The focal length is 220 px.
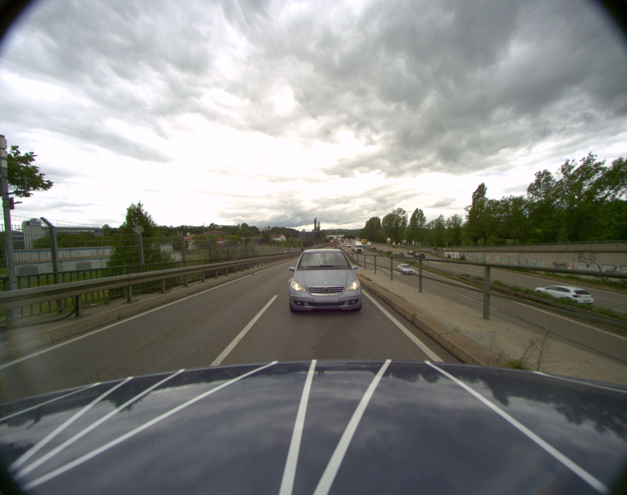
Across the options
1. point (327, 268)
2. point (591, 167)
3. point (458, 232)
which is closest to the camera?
point (327, 268)

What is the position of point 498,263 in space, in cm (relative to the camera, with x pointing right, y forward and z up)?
(3545, 4242, -260)

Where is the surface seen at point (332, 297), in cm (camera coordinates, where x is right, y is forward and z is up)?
(40, 499, -107)

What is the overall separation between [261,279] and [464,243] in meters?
81.8

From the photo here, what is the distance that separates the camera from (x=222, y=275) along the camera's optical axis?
13.4 meters

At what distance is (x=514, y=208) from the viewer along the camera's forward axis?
4633cm

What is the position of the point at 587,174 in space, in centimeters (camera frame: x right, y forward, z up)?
(4790, 3869, 1326)

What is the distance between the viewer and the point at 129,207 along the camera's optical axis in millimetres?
10779

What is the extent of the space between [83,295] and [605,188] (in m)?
72.9

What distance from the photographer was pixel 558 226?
4572 centimetres

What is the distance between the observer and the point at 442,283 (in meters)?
29.2

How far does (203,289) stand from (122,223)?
571 cm

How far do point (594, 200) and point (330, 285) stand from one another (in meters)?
61.5

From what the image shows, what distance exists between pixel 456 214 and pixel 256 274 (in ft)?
278

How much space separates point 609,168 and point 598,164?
1538 millimetres

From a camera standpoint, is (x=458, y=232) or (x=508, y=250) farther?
(x=458, y=232)

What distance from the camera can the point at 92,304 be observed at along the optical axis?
5967 mm

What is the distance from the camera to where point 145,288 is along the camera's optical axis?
24.9ft

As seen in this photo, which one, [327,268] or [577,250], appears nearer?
[327,268]

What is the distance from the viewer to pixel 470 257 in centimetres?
5089

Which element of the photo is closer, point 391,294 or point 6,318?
point 6,318

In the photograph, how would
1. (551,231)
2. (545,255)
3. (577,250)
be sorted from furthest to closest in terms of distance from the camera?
(551,231), (545,255), (577,250)

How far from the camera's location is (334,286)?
5142mm
